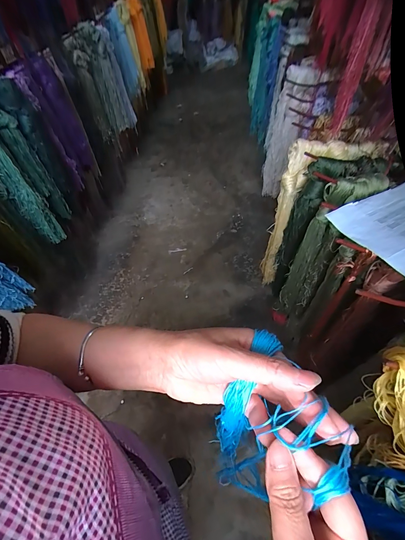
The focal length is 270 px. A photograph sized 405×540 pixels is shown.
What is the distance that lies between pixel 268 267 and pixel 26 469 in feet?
2.836

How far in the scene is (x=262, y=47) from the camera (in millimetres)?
1422

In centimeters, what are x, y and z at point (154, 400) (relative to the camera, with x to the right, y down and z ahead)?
(-21.9, 59.7, 122.4)

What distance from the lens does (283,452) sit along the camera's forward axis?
7.36 inches

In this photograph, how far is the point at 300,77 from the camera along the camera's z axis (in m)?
0.960

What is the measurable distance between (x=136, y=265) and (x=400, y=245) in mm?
1472

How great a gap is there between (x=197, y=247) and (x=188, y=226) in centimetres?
20.5

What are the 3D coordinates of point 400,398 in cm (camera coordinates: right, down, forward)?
(19.8, 12.9, 26.9)

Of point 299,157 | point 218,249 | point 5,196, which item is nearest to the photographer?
point 299,157

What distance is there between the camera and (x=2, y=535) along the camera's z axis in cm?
11.6

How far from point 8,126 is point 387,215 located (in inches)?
44.93

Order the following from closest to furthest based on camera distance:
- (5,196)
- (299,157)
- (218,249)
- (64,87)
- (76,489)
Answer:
(76,489)
(299,157)
(5,196)
(64,87)
(218,249)

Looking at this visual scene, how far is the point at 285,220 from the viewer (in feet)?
2.592

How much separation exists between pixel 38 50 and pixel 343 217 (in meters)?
1.608

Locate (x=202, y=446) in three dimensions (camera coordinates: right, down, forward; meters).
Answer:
(0.001, 0.705, 1.073)

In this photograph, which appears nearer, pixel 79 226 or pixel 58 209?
pixel 58 209

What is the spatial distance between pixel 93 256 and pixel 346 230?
1687 millimetres

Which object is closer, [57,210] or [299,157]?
[299,157]

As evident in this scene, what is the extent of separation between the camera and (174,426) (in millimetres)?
1126

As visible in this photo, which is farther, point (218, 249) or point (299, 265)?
point (218, 249)

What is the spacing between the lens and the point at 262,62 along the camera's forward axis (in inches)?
55.05

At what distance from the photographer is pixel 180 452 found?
1.065 m

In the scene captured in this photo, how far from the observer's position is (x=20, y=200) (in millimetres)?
1029
